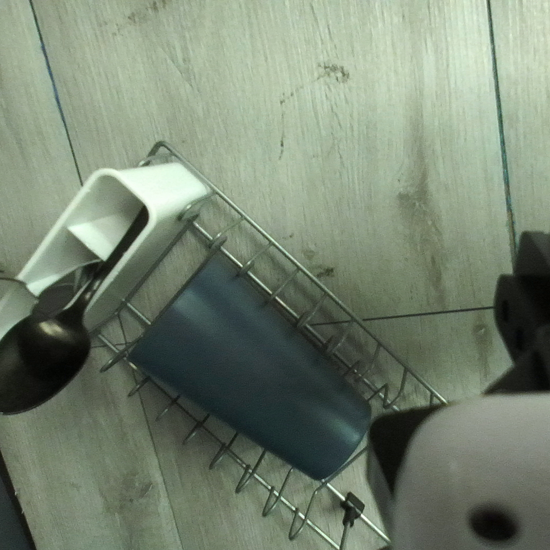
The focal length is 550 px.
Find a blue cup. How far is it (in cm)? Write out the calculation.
Location: (220, 350)
Edge pixels: (170, 303), (349, 456)
Apparent span = √((349 − 170)² + (456 − 303)²) = 235 px
Physical span ≈ 15.1 cm
Distance = focal length × physical span ÷ apparent span = 550 × 15.1 ÷ 235 = 35.3 cm
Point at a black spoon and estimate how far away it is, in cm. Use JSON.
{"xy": [40, 354], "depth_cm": 28.6}
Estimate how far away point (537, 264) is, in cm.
14.0
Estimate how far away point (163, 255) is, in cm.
41.0
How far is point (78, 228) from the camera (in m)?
0.304
